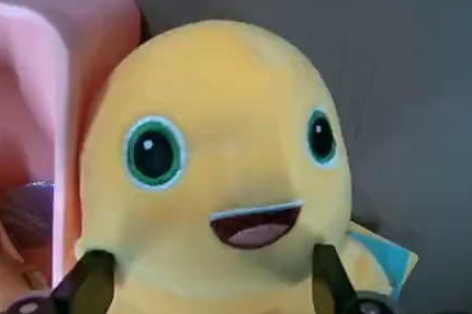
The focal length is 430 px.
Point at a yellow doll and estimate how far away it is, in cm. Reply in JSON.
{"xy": [216, 179], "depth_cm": 13.1}
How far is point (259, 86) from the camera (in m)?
0.135
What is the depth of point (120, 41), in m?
0.184
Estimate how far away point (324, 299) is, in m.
0.122
